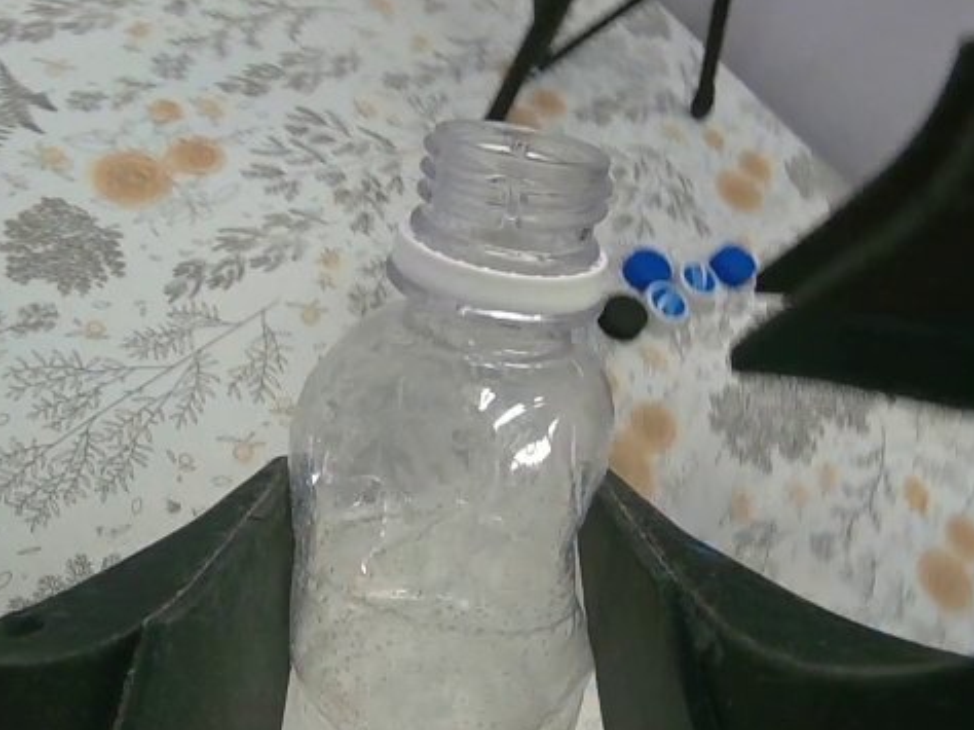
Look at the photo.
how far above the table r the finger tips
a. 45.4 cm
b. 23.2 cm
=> b. 23.2 cm
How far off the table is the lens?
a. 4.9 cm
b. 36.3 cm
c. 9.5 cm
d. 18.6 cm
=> b. 36.3 cm
